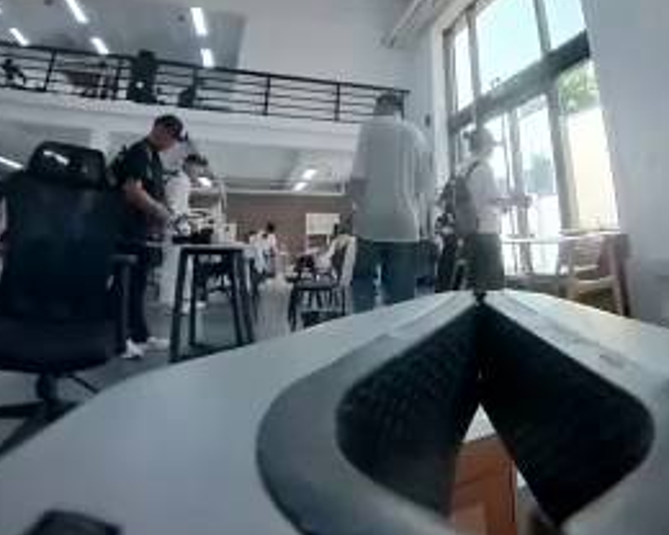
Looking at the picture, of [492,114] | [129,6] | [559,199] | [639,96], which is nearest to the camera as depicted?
[639,96]

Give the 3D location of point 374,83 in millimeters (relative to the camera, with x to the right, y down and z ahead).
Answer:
(684, -3808, 7625)

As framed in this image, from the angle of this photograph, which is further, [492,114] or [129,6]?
[129,6]

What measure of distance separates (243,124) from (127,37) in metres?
3.999

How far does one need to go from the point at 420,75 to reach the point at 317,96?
2.164 meters

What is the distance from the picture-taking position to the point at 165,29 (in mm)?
7695

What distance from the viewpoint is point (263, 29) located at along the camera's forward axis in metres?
7.001

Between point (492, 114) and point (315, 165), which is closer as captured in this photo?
point (492, 114)

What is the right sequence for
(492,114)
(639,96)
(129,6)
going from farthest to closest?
(129,6) > (492,114) > (639,96)

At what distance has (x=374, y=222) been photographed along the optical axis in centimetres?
252.5

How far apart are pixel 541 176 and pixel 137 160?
4.323 meters

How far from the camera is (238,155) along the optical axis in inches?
332.78

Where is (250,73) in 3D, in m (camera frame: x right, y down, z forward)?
(-1.776, -3.489, 6.974)

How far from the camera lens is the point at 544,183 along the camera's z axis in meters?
4.314

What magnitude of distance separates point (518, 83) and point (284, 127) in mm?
4458

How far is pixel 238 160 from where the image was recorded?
27.914ft

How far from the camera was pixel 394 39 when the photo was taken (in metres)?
7.279

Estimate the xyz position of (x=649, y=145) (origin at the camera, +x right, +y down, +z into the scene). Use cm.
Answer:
(260.3, -83.8, 243.0)

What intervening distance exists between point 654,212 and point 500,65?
11.792ft

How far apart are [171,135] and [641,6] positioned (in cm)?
420.2

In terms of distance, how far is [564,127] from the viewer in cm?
380.9

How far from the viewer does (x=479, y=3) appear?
5.152 m

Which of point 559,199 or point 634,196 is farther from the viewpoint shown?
point 559,199
